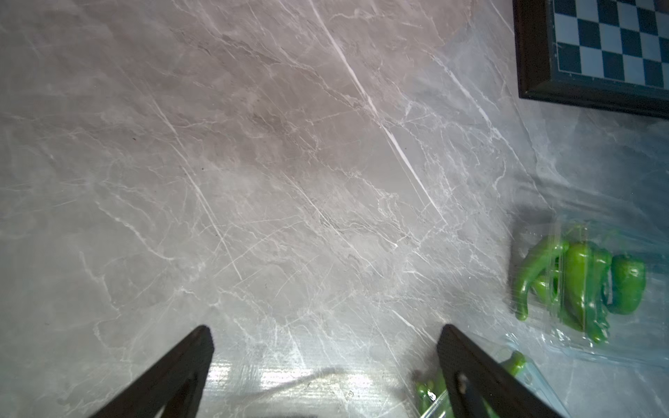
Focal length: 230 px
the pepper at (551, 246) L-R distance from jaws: 0.239 m to the right
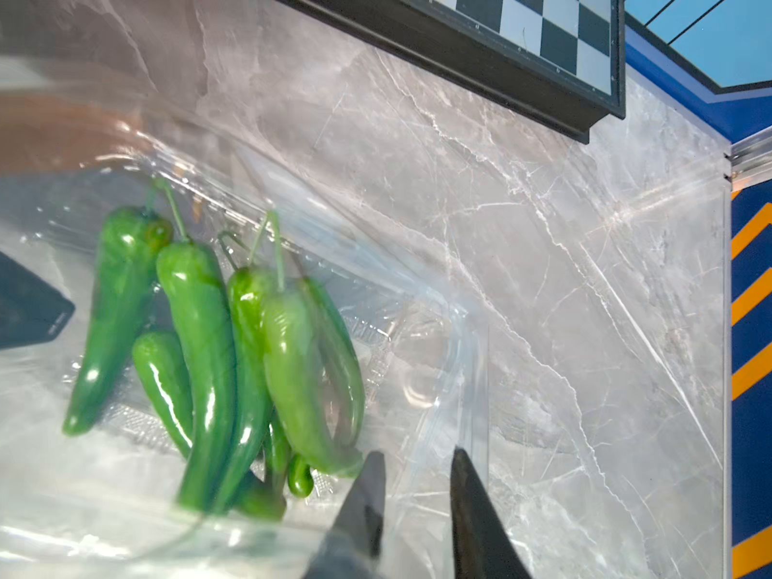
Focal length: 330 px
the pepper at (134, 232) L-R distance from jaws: 0.114 m to the left
